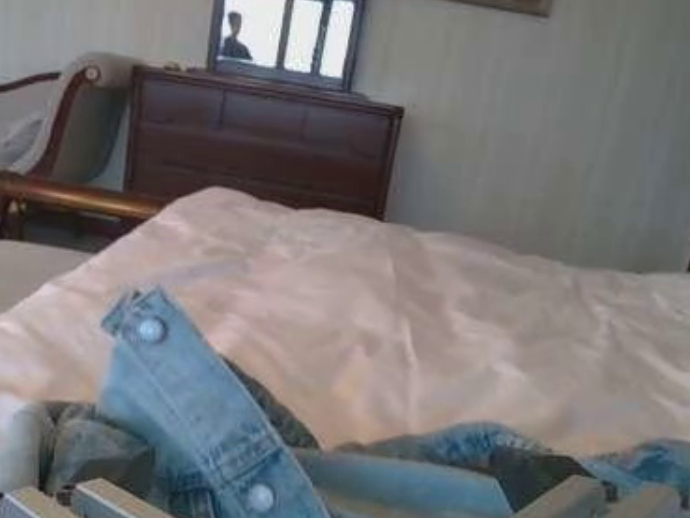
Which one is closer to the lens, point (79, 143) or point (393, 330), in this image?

point (393, 330)

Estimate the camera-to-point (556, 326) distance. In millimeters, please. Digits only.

1165

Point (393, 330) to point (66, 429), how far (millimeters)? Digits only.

541

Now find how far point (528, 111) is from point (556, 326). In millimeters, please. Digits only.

2672

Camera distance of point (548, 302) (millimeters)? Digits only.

1303

